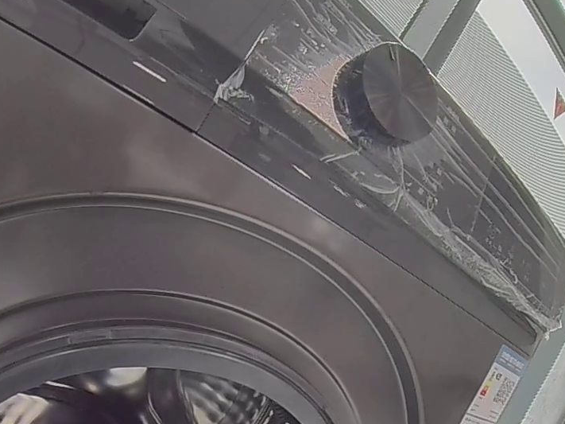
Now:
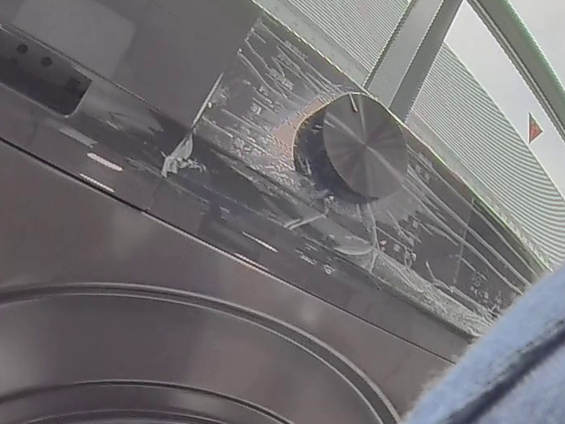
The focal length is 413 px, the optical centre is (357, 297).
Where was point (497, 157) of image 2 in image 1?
[521, 130]
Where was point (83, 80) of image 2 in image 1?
[146, 9]
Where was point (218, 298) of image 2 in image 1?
[253, 220]
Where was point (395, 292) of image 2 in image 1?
[416, 233]
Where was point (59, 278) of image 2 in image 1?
[109, 189]
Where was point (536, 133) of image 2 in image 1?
[562, 110]
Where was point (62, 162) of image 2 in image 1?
[121, 81]
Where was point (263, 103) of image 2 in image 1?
[309, 44]
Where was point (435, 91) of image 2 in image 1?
[464, 56]
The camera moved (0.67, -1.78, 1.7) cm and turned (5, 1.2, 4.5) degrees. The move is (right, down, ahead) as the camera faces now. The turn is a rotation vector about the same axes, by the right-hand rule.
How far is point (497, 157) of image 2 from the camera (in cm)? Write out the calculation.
Same point in image 1: (521, 130)
Lens distortion: too large to triangulate
Depth by eye ≈ 152.7 cm
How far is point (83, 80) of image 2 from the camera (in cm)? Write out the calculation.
Same point in image 1: (146, 9)
Lens distortion: too large to triangulate
Depth by eye ≈ 13.5 cm
